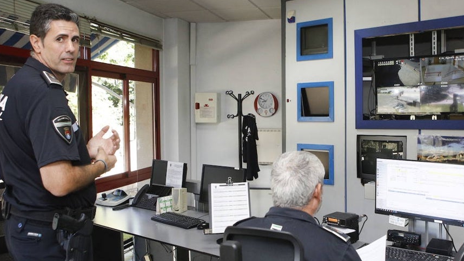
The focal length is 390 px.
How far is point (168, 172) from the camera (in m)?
3.418
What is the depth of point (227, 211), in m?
2.557
